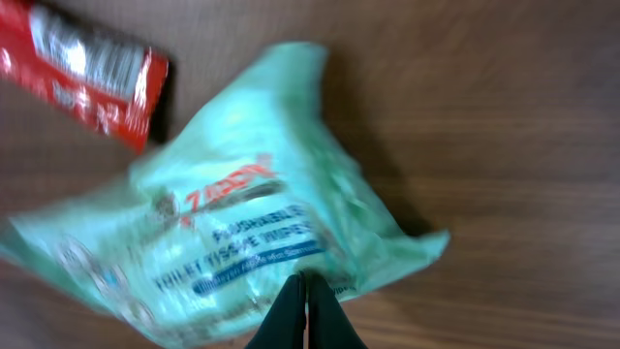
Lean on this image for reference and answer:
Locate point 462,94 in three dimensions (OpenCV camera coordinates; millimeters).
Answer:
(41, -21, 83)

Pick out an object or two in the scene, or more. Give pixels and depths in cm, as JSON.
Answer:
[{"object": "red wrapper", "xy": [83, 72], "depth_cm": 9.6}, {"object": "wooden worktop", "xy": [504, 115], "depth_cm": 8.2}, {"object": "mint-green wipes packet", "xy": [232, 223], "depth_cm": 9.2}]

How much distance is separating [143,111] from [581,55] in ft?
0.396

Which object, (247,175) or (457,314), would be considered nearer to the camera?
(247,175)

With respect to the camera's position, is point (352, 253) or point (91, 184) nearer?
point (352, 253)

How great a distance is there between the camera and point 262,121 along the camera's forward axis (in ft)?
0.277

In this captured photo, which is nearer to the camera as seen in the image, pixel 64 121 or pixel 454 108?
pixel 454 108

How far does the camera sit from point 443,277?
0.108 meters

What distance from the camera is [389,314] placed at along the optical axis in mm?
122

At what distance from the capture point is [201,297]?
0.337ft

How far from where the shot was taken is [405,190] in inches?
3.85

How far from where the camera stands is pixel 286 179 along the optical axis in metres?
0.085

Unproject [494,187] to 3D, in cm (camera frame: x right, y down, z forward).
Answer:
(5.5, 0.4, 9.1)

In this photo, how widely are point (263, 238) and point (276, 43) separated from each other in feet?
0.184

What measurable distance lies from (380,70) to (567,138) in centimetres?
5.2

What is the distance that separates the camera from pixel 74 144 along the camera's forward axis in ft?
0.410

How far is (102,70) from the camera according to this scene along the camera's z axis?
9.5 cm

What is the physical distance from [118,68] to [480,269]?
132 millimetres
